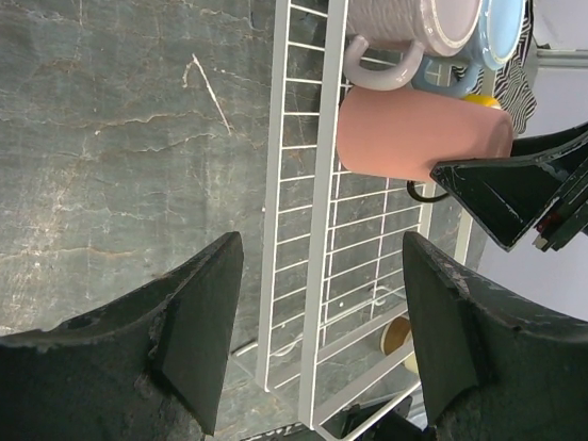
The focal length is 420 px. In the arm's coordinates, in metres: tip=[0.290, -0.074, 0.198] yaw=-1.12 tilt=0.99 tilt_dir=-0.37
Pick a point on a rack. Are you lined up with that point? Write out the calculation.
Rack: pixel (336, 312)
Spot straight below the gripper: (108, 163)
Offset right in the picture ≈ 0.238 m
Offset up in the picture ≈ -0.230 m
Picture right, in the arm's axes = (cos(yaw), sin(yaw)) = (cos(-1.12), sin(-1.12)) = (0.436, -0.900)
Picture up, in the arm's axes = (-sin(yaw), cos(yaw)) = (0.900, 0.436)
Move = offset right × picture right + offset up × picture up = 0.238 × (0.436, -0.900) + (-0.230) × (0.900, 0.436) = (-0.103, -0.314) m
New position = tip + move = (0.290, -0.074) + (-0.103, -0.314) = (0.187, -0.388) m
Distance to move = √((-0.103)² + (-0.314)²) = 0.330 m
Lined up (within 0.02 m)? 0.330 ≥ 0.02, so no
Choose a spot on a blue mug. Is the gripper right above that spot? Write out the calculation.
Blue mug: pixel (492, 46)
Spot straight below the gripper: (108, 163)
Offset right in the picture ≈ 0.287 m
Offset up in the picture ≈ 0.077 m
Picture right, in the arm's axes = (cos(yaw), sin(yaw)) = (cos(-1.12), sin(-1.12)) = (0.436, -0.900)
Picture up, in the arm's axes = (-sin(yaw), cos(yaw)) = (0.900, 0.436)
Move = offset right × picture right + offset up × picture up = 0.287 × (0.436, -0.900) + 0.077 × (0.900, 0.436) = (0.194, -0.225) m
New position = tip + move = (0.290, -0.074) + (0.194, -0.225) = (0.484, -0.299) m
Distance to move = √(0.194² + (-0.225)²) = 0.297 m
Lined up (within 0.02 m)? 0.297 ≥ 0.02, so no
